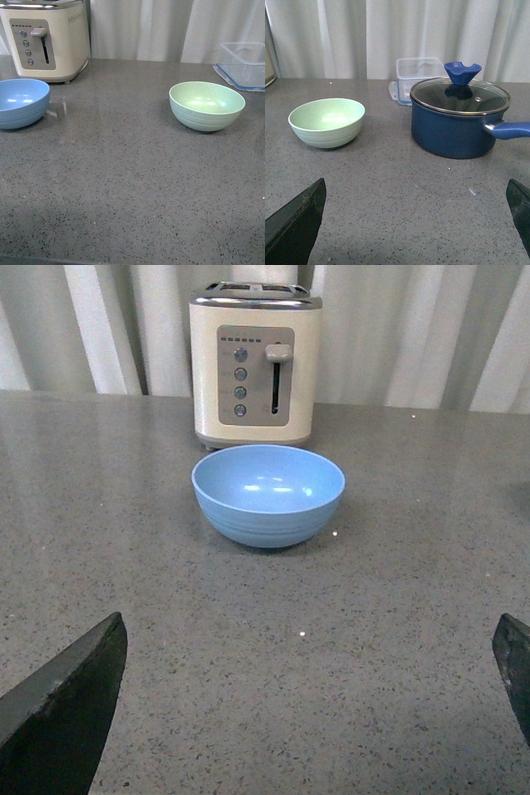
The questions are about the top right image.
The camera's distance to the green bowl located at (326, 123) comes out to 45 cm.
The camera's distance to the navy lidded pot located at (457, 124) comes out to 33 cm.
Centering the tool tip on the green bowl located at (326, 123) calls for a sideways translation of 15 cm to the left.
